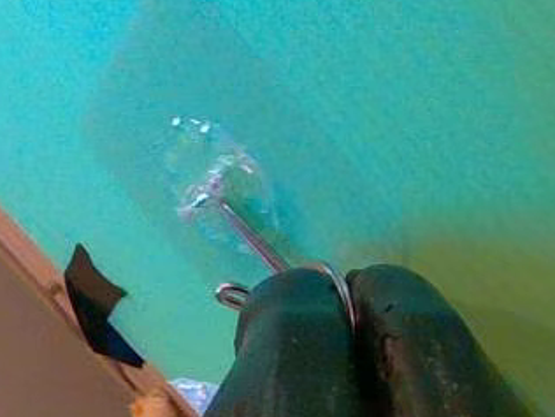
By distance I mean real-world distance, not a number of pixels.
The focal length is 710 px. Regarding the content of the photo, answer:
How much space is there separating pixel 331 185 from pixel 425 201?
16mm

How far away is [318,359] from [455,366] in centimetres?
1.3

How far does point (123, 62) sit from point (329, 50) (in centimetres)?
4.1

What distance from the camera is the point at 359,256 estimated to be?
113 mm

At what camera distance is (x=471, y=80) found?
0.280 ft

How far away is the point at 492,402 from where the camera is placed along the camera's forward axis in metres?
0.066

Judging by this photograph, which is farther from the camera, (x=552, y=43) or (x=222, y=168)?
(x=222, y=168)

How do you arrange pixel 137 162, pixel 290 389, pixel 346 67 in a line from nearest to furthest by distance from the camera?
pixel 290 389, pixel 346 67, pixel 137 162

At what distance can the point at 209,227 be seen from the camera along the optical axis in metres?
0.129

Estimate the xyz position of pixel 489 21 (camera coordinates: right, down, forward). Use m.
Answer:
(0.024, -0.021, 0.081)

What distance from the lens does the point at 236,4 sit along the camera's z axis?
0.101m

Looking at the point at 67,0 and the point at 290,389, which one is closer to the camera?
the point at 290,389

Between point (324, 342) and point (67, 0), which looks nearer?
point (324, 342)

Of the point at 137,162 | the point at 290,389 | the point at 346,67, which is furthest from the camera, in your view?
the point at 137,162

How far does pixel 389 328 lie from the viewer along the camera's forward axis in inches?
2.95

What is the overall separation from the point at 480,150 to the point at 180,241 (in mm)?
67

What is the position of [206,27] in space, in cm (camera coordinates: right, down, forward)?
(-1.1, -2.7, 10.6)

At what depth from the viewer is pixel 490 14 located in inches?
3.15

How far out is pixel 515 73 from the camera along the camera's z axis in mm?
82

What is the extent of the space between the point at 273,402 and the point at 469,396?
18mm

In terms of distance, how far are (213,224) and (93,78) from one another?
1.31 inches

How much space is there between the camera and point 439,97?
0.292 feet

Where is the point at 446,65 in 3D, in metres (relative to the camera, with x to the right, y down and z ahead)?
(0.021, -0.017, 0.086)
